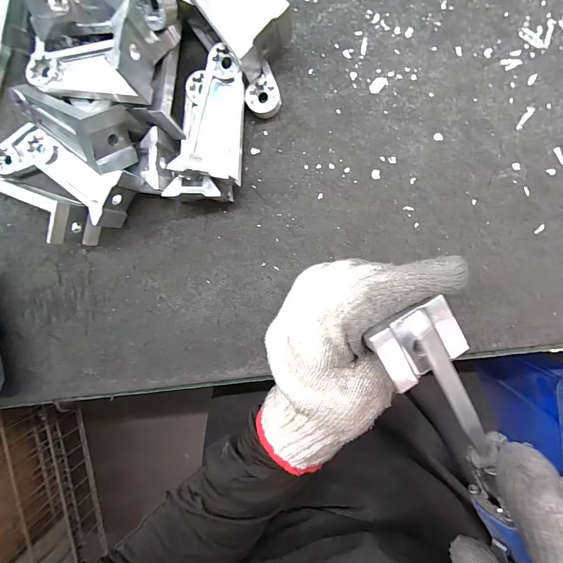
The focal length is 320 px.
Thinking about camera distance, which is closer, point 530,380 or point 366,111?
point 366,111

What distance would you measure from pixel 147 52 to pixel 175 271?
0.501ft

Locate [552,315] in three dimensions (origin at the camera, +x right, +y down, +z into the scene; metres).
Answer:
(0.197, 0.025, 0.233)

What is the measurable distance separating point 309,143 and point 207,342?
0.589ft

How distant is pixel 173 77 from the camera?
0.748ft

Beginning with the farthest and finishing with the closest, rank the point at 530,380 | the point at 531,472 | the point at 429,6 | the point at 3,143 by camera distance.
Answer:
the point at 530,380 → the point at 3,143 → the point at 429,6 → the point at 531,472

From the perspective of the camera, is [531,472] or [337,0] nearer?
[531,472]

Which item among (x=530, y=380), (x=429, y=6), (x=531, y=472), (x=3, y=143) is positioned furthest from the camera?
(x=530, y=380)

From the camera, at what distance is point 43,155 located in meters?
0.255

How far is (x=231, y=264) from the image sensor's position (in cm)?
26.2

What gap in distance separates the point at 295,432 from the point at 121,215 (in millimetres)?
207

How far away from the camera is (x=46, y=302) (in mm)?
287

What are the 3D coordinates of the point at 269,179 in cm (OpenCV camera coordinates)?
(-1.0, -8.0, 25.2)

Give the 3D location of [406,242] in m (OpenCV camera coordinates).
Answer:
(0.095, -0.029, 0.242)

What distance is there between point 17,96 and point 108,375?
0.752 ft

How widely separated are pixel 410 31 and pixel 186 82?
16.6 centimetres

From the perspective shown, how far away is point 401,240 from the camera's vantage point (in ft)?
0.797

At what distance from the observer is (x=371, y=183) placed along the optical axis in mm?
242

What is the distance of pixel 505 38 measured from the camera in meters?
0.221

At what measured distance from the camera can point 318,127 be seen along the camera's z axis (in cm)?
24.3

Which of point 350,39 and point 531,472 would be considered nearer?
point 531,472

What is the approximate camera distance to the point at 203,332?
27.1cm

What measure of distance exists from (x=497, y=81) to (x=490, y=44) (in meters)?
0.026
